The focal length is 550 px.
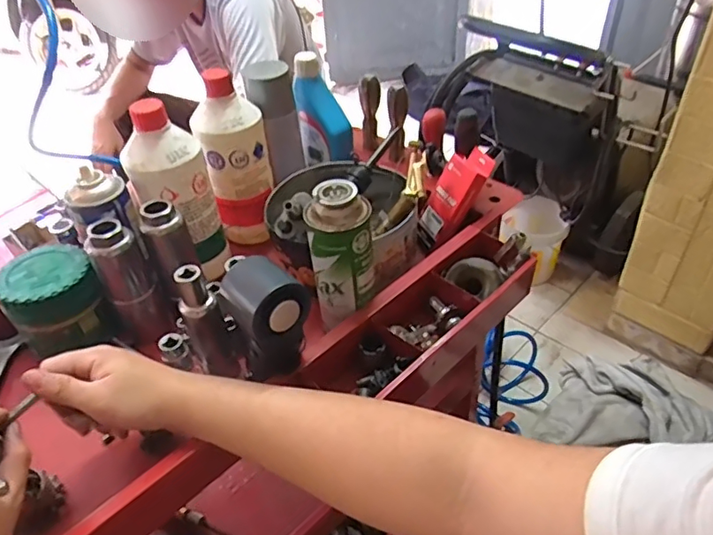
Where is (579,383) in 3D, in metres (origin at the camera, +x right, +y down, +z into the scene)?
(0.557, 0.290, 1.337)

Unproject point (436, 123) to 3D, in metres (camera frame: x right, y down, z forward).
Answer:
(0.112, -0.198, 0.780)

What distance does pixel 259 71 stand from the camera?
0.72 m

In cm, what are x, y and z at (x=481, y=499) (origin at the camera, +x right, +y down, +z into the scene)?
(8.0, 14.9, 34.1)

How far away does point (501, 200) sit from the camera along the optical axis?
75.1 centimetres

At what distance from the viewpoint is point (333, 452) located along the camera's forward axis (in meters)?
0.41

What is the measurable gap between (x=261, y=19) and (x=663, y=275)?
1117mm

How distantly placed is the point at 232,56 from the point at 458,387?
92.4 centimetres

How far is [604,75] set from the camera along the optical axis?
1.22 metres

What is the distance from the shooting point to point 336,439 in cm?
40.5

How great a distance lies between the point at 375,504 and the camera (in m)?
0.39

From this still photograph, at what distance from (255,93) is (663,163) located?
93.1 cm

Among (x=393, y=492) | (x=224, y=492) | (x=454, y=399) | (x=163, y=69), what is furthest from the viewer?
(x=163, y=69)

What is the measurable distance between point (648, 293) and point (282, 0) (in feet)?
3.80

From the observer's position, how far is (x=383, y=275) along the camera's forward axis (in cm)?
66.9

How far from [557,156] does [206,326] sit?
3.937 ft

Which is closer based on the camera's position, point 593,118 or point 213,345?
point 213,345

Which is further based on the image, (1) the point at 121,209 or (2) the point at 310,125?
(2) the point at 310,125

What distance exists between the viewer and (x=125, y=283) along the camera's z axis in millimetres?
610

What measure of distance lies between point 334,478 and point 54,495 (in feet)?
0.92

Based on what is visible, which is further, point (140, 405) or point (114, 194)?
point (114, 194)

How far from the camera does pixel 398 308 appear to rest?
0.66 meters

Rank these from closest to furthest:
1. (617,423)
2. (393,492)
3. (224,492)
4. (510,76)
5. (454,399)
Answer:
1. (393,492)
2. (224,492)
3. (454,399)
4. (617,423)
5. (510,76)
